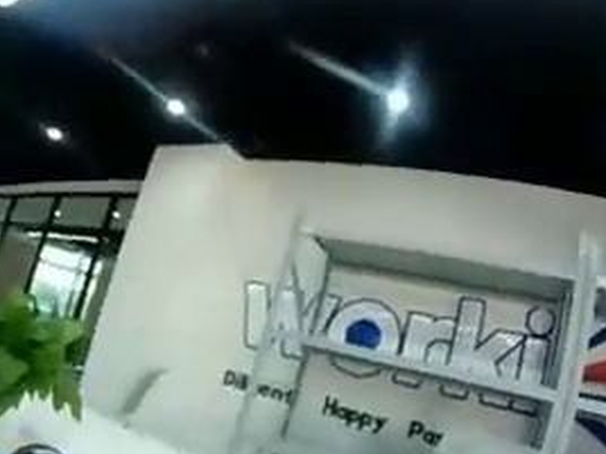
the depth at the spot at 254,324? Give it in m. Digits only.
3.04
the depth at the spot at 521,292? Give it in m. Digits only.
2.54
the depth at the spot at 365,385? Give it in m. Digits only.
2.64
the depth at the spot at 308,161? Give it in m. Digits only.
3.49
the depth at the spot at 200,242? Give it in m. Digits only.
3.27
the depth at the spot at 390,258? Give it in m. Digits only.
2.64
